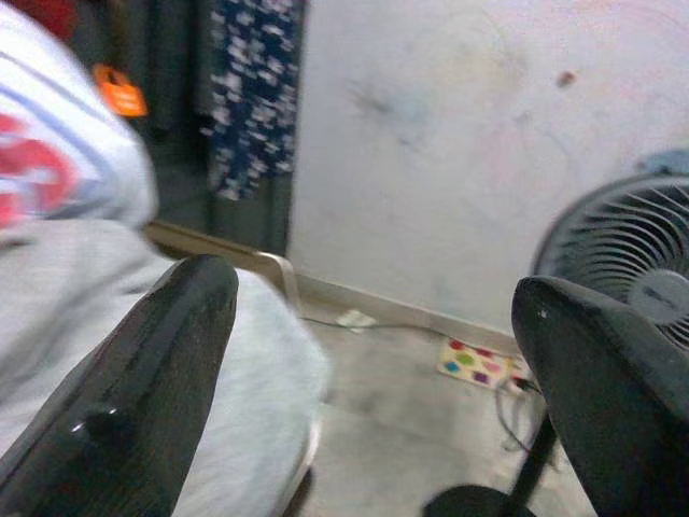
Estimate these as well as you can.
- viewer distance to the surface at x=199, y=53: 0.798 m
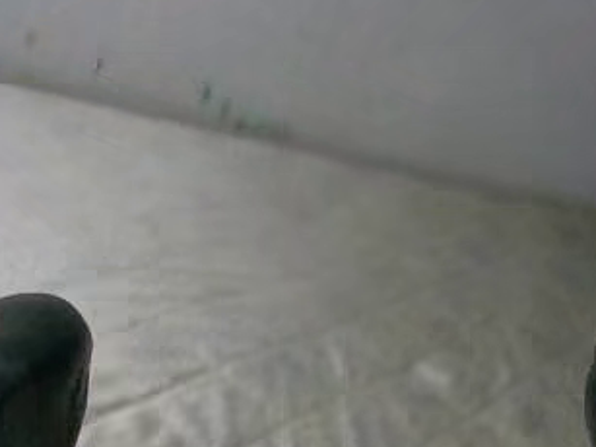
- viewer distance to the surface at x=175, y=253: 0.919 m
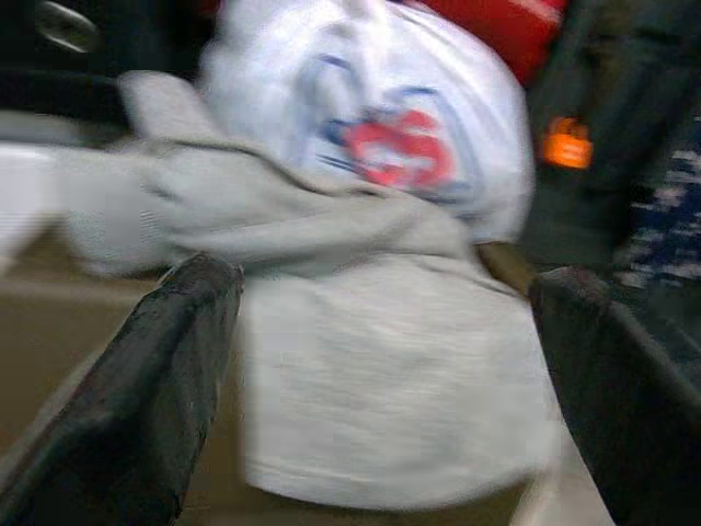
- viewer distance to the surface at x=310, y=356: 0.259 m
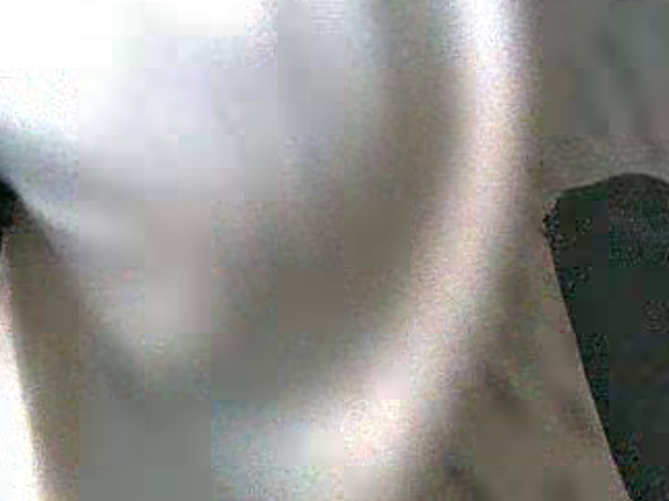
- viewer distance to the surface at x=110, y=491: 0.107 m
